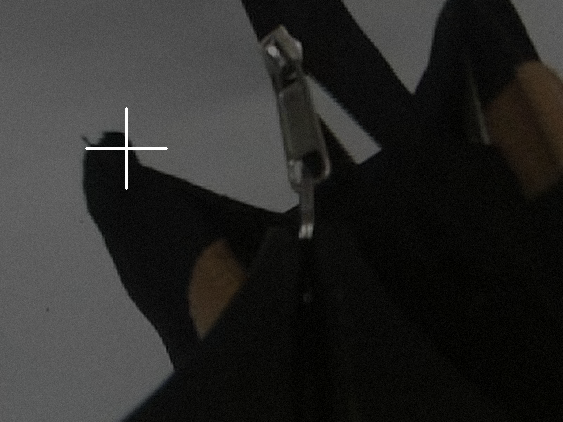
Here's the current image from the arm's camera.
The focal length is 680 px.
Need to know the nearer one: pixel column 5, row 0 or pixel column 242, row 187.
Pixel column 242, row 187 is closest.
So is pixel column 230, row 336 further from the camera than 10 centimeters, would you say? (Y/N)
N
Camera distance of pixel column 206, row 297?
It's 15.0 centimeters away.
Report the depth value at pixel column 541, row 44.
Around 34.4 centimeters.
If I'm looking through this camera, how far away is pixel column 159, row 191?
Its depth is about 15.4 centimeters.
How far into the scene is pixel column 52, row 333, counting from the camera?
The camera is 33.6 centimeters from pixel column 52, row 333.
